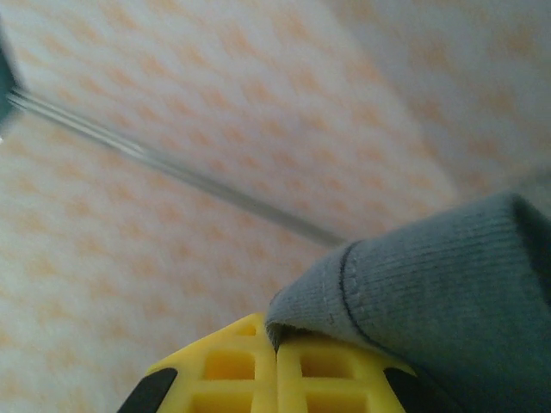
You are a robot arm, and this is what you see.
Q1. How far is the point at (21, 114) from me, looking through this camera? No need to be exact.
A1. 774 mm

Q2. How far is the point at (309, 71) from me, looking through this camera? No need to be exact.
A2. 527 mm

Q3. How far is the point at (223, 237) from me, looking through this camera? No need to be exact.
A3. 862 mm

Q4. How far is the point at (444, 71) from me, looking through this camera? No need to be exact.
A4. 465 mm

